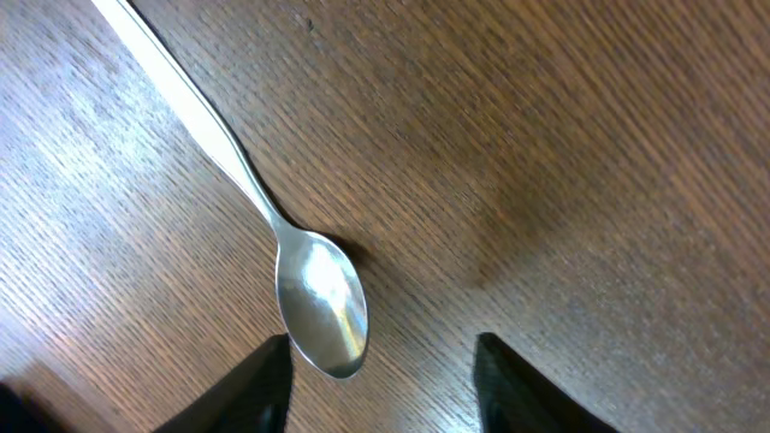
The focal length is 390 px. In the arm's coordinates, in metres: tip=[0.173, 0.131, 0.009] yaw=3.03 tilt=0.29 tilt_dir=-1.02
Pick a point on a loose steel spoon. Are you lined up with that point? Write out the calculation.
Loose steel spoon: pixel (321, 306)
Where the gripper would land: (396, 314)
Gap right in the image ≈ -0.022 m
Gap up in the image ≈ 0.002 m
Image right, in the arm's axes = (cos(yaw), sin(yaw)) = (cos(3.03), sin(3.03)) = (-0.994, 0.111)
Image up, in the arm's axes = (-sin(yaw), cos(yaw)) = (-0.111, -0.994)
Move = gap right * image right + gap up * image up = -0.022 * (-0.994, 0.111) + 0.002 * (-0.111, -0.994) = (0.022, -0.004) m
Target = tip + move = (0.173, 0.131) + (0.022, -0.004) = (0.195, 0.127) m
Distance to move = sqrt(0.022^2 + (-0.004)^2) = 0.022 m
Lined up (within 0.02 m)? 0.022 >= 0.02, so no
